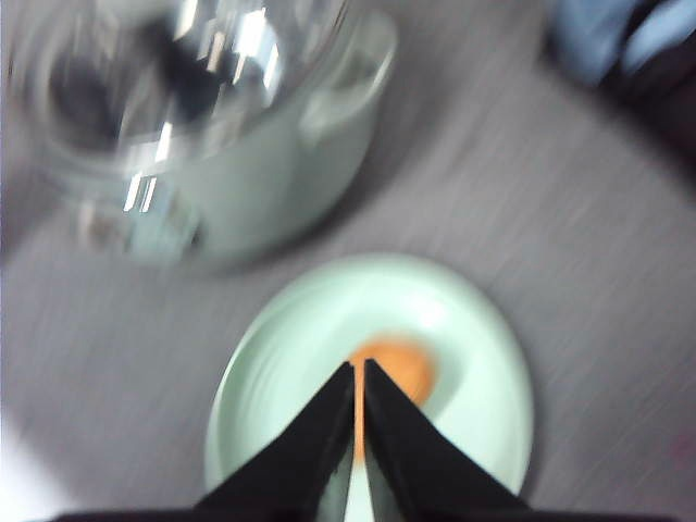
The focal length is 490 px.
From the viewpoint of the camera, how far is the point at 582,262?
1.167 ft

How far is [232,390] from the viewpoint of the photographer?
0.33 m

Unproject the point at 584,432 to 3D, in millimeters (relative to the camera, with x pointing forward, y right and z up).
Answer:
(306, 140, -107)

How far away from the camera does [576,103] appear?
0.42 m

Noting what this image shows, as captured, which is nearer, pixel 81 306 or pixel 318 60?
pixel 318 60

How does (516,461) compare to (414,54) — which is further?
(414,54)

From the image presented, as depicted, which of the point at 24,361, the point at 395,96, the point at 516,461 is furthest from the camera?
the point at 395,96

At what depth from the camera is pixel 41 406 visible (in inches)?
14.74

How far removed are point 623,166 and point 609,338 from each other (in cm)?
14.2

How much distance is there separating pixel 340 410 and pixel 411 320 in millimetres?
257

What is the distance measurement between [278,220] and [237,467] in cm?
16.7

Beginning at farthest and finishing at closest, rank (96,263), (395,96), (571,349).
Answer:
(395,96) > (96,263) > (571,349)

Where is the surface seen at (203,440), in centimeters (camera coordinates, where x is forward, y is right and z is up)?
(34.3, -10.6, -12.6)

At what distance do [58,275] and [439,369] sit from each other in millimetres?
335

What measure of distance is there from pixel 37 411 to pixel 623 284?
439 mm

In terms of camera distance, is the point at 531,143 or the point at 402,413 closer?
the point at 402,413

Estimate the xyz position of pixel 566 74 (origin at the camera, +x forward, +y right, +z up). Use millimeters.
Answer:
(434, 183, 162)

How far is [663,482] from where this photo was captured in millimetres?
287

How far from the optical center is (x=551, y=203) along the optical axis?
0.38m

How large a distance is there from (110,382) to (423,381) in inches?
9.52

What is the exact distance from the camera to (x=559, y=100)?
1.389ft

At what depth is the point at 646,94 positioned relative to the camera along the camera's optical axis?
388mm

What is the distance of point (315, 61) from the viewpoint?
29.8 centimetres
